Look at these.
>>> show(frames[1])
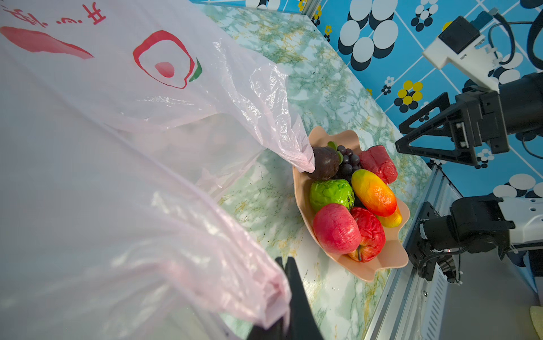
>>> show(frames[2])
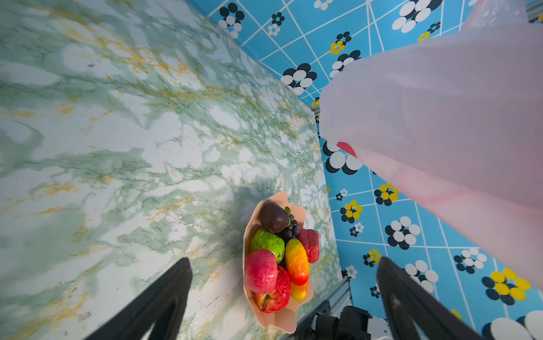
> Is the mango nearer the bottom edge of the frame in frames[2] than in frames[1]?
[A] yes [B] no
A
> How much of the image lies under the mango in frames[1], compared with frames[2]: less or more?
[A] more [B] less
A
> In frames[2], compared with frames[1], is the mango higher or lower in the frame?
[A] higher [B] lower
B
